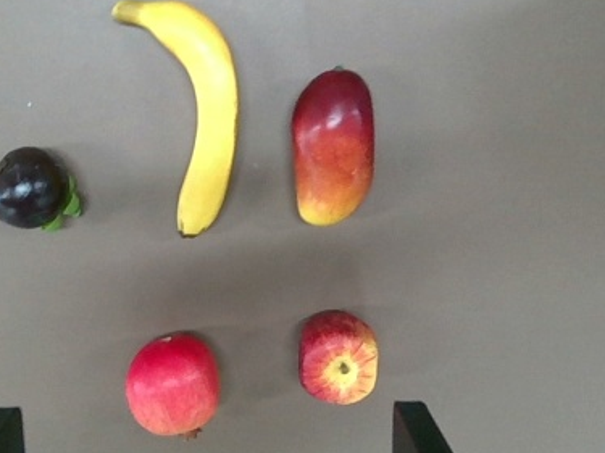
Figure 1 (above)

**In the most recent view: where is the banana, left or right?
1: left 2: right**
1

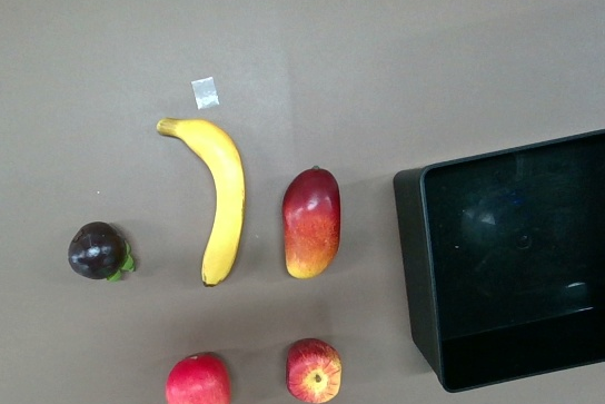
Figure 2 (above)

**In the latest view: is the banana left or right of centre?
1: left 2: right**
1

